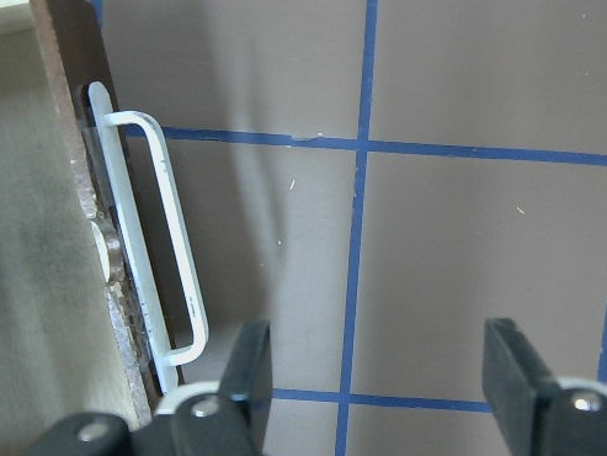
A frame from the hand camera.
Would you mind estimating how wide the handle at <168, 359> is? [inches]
approx. 1.5 inches
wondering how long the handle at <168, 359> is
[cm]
approx. 16.0 centimetres
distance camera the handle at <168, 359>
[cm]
approx. 36.8 centimetres
